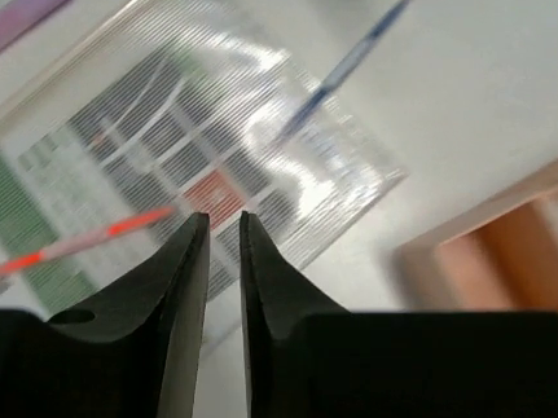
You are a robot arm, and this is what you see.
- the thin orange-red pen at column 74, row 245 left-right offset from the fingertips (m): 0.116 to the left
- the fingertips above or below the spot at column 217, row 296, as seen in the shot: above
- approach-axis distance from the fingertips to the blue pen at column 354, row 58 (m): 0.219
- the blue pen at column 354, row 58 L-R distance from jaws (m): 0.084 to the right
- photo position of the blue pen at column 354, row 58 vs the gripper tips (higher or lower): higher
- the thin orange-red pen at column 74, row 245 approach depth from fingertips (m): 0.103
